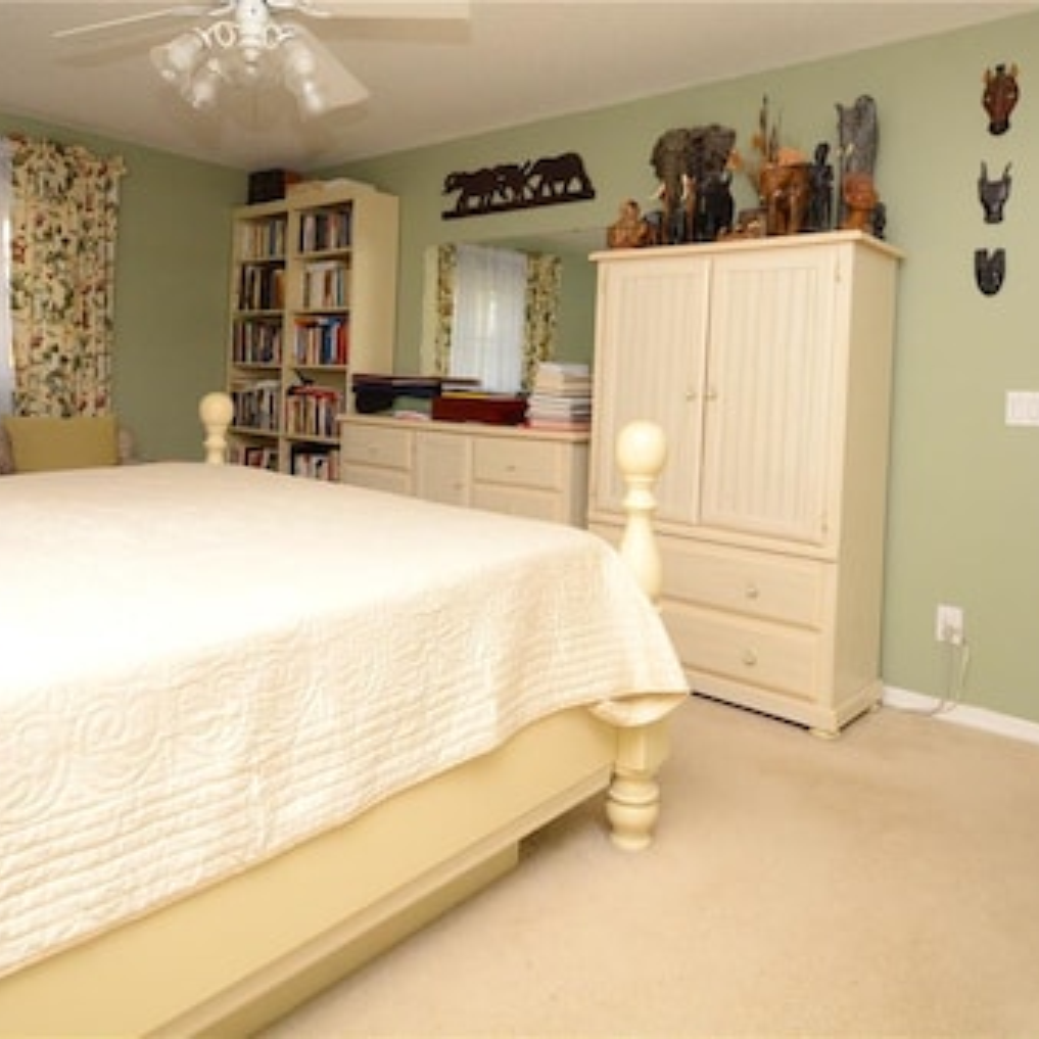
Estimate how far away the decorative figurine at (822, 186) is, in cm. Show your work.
Edges: (826, 141), (818, 231)
Real span ~ 30.2 cm
Span in the image = sqrt((826 - 818)**2 + (231 - 141)**2) = 90 px
Focal length ~ 990 px
Depth = focal length * real span / span in the image = 990 * 30.2 / 90 = 332.2 cm
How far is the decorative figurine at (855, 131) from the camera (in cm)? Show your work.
Edges: (861, 95), (861, 175)
Real span ~ 26.5 cm
Span in the image = 175 - 95 = 80 px
Depth = focal length * real span / span in the image = 990 * 26.5 / 80 = 327.9 cm
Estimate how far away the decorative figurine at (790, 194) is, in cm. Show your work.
Edges: (787, 162), (787, 235)
Real span ~ 23.5 cm
Span in the image = 235 - 162 = 73 px
Depth = focal length * real span / span in the image = 990 * 23.5 / 73 = 318.7 cm
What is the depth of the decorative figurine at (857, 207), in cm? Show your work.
Edges: (862, 172), (862, 232)
Real span ~ 19.3 cm
Span in the image = 232 - 172 = 60 px
Depth = focal length * real span / span in the image = 990 * 19.3 / 60 = 318.4 cm
